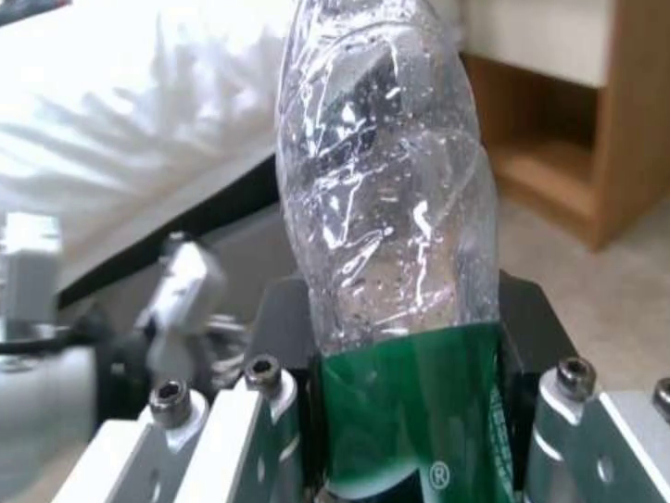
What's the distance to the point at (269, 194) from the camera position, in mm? 1018
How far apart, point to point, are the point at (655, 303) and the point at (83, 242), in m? 1.114
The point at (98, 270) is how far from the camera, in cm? 94.0
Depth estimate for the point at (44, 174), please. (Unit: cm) 82.0
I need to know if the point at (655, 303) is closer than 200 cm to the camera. yes
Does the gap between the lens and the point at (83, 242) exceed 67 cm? yes
